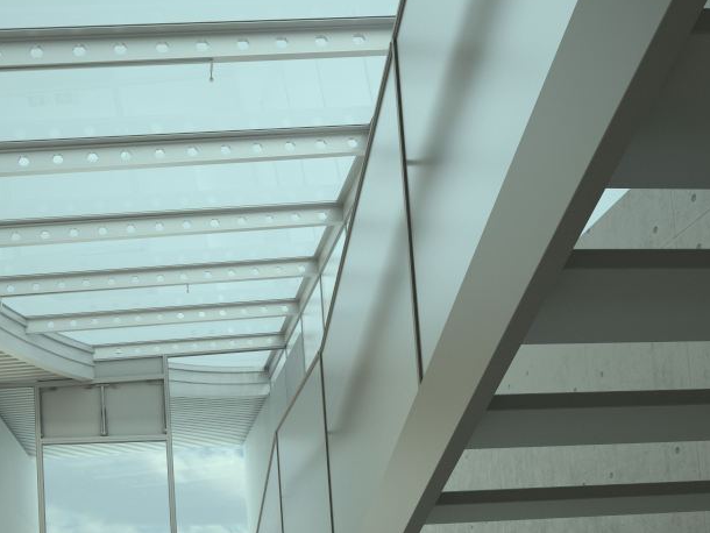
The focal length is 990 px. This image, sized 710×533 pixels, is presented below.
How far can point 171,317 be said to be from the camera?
562 inches

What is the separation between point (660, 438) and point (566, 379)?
8.61 ft

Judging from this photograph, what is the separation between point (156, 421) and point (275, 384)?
2.00m

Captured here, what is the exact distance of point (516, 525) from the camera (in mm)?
6058

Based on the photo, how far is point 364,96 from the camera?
941cm

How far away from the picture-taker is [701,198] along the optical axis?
4.29 meters

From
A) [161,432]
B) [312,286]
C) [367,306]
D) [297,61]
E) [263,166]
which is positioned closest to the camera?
[367,306]

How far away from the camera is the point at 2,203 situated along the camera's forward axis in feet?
33.8

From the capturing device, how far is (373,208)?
3.19 m

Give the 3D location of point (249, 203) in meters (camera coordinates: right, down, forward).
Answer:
(-1.14, -0.65, 11.22)

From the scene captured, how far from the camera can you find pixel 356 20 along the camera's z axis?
8264mm

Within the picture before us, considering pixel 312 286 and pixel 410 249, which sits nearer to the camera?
pixel 410 249

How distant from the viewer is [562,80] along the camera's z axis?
177 centimetres

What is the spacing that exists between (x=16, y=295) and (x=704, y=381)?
9.83 m

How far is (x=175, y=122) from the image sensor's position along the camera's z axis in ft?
30.5

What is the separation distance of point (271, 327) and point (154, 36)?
329 inches

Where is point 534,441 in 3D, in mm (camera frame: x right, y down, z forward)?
(504, 478, 2758)

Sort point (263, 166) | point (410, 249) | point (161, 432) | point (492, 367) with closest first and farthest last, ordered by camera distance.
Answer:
1. point (492, 367)
2. point (410, 249)
3. point (263, 166)
4. point (161, 432)

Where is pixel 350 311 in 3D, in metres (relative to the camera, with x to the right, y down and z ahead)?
(-0.01, 0.15, 3.51)

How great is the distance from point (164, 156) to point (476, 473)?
174 inches

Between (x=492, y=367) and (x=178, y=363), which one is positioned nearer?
(x=492, y=367)

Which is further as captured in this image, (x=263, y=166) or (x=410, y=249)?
(x=263, y=166)

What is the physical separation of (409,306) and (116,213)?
8.65 m
